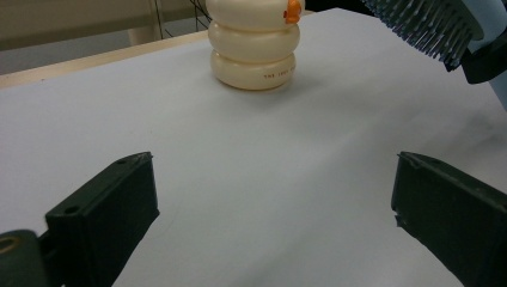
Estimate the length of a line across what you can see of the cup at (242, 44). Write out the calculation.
Physical size ≈ 9.3 cm
Edge pixels: (211, 44), (297, 44)
Size in the image = 297 − 211 = 86 px
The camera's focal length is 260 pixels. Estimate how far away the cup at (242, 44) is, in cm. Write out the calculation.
Distance = focal length × physical size / size in the image = 260 × 9.3 / 86 = 28.1 cm
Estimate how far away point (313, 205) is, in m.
0.186
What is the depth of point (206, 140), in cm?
23.5
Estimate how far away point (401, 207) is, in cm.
8.3
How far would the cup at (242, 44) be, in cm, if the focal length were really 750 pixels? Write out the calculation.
Distance = focal length × physical size / size in the image = 750 × 9.3 / 86 = 81.1 cm
